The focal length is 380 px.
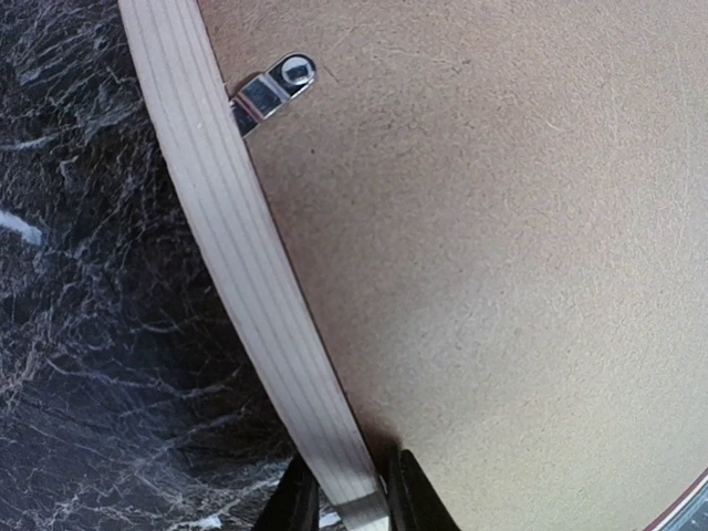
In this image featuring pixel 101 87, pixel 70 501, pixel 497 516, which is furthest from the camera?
pixel 497 516

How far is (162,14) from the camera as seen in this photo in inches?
2.53

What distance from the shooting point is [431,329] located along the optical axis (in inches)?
3.75

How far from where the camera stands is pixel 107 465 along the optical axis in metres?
0.090

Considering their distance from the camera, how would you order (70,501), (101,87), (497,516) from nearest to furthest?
1. (101,87)
2. (70,501)
3. (497,516)

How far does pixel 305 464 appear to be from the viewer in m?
0.083

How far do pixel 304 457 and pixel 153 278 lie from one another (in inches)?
2.27

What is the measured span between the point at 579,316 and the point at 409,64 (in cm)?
9.0

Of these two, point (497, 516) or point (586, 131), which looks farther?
point (497, 516)

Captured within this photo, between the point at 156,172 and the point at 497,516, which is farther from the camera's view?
the point at 497,516

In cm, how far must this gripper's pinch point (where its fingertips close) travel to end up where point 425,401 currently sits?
2.7

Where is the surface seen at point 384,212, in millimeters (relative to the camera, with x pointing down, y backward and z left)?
(-13, -88, -9)

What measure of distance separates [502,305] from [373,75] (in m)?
0.068

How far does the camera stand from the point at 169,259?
0.270ft

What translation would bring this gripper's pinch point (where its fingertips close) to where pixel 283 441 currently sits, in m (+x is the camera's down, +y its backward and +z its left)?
(-0.004, -0.007, 0.020)

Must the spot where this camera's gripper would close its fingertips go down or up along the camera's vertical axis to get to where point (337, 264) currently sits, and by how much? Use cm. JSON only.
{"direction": "up", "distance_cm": 5.4}

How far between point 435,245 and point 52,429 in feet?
0.406

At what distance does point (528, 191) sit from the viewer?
0.092 m

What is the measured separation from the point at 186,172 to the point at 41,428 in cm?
9.3

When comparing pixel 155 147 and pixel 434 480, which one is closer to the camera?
pixel 155 147

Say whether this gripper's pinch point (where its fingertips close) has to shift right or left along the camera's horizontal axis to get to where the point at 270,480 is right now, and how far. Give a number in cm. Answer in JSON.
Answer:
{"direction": "left", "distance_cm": 2.5}

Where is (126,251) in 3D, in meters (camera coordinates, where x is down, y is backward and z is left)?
(-0.004, -0.080, 0.051)

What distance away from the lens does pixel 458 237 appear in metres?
0.092

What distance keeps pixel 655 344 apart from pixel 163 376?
172mm

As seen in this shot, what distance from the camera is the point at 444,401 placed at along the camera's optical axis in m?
0.100

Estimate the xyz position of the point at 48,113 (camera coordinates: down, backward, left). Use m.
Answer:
(-0.037, -0.067, 0.072)

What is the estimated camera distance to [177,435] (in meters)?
0.092
